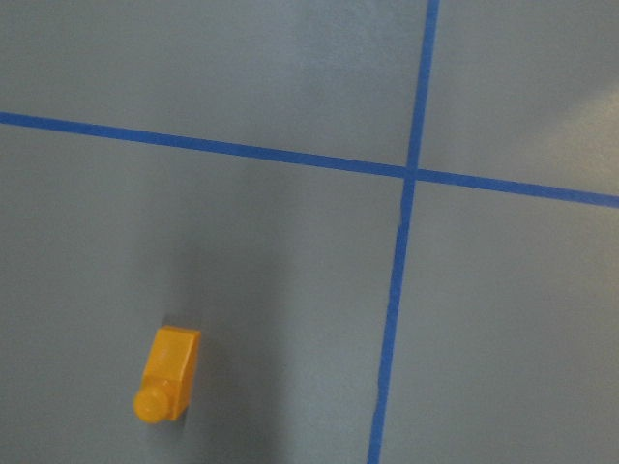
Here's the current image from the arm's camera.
The width across the orange block works out to 4 cm.
The overall length of the orange block works out to 7 cm.
The image puts the orange block at a depth of 33 cm.
